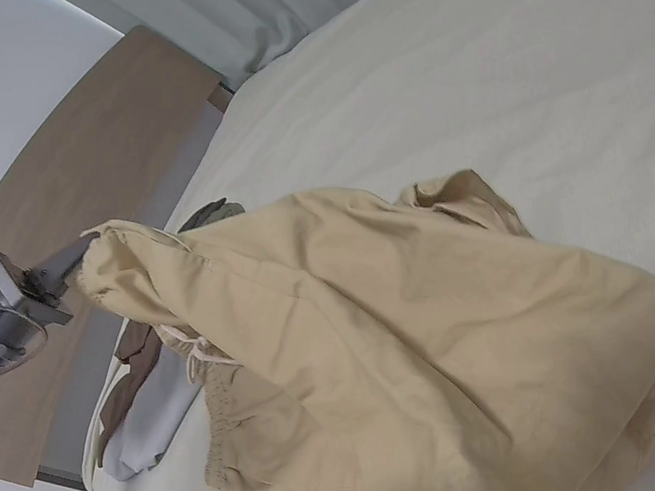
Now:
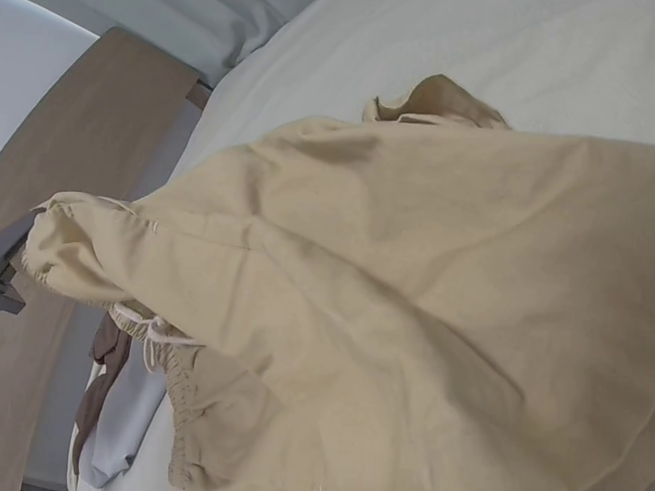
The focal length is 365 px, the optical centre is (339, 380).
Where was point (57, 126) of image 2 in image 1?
[81, 124]
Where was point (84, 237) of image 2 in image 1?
[139, 265]
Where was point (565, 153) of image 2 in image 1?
[561, 261]
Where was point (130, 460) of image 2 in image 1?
[158, 458]
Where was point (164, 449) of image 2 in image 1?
[197, 452]
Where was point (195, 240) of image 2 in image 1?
[249, 283]
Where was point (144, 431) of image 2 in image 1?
[173, 432]
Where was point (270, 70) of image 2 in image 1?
[295, 86]
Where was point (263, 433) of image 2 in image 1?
[298, 447]
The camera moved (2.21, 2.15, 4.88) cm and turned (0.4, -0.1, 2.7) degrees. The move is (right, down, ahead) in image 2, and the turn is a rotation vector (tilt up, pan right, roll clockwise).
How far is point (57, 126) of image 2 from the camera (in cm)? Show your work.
In image 1: (81, 124)
Lens distortion: too large to triangulate
Depth by eye: about 75.6 cm
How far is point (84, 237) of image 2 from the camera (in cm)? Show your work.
In image 1: (139, 265)
Lens distortion: too large to triangulate
Depth by eye: about 24.0 cm
